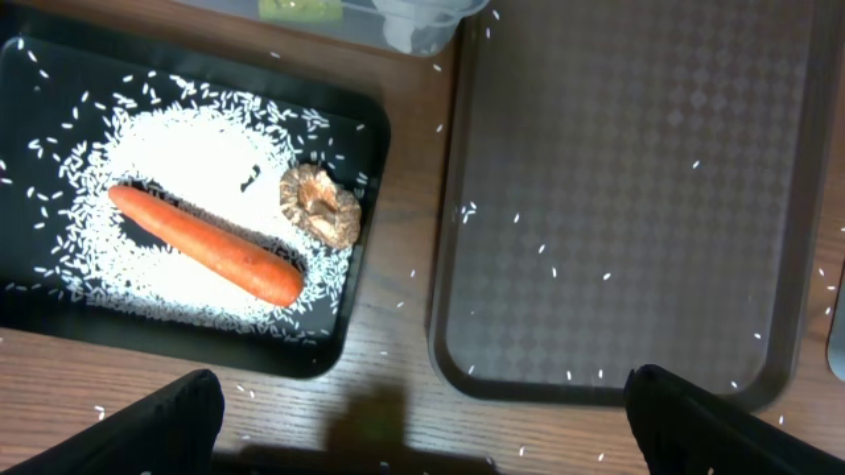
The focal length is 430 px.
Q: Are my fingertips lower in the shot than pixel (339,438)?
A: no
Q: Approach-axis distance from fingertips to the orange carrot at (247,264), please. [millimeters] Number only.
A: 169
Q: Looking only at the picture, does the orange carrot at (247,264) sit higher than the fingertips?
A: yes
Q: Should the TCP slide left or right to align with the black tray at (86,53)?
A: left
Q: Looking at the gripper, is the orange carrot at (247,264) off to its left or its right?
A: left
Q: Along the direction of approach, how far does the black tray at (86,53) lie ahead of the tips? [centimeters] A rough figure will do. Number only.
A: 23
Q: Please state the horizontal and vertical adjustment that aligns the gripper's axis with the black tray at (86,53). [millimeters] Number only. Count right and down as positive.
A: [-225, -58]
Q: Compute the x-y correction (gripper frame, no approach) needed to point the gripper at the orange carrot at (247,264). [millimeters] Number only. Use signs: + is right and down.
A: [-114, 64]
